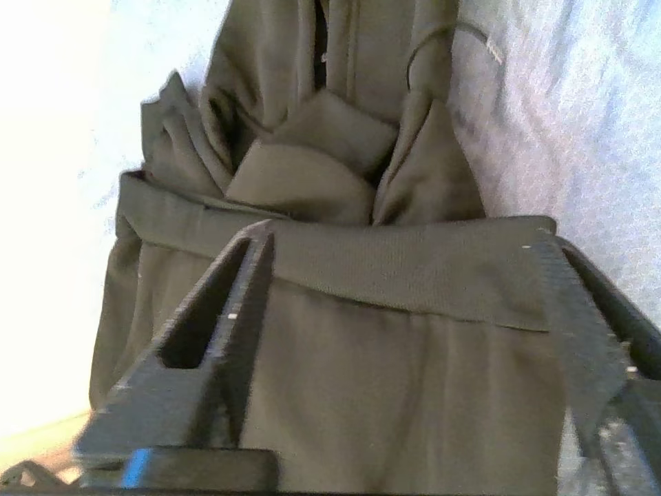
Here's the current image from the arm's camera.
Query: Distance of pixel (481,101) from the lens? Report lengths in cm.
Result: 29.7 cm
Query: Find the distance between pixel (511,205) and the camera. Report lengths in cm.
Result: 28.5 cm
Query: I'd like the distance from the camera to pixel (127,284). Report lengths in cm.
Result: 43.6 cm
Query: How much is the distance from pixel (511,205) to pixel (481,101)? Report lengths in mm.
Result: 75 mm
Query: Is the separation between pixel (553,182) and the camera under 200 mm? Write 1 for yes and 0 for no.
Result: 0
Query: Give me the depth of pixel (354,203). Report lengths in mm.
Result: 296 mm
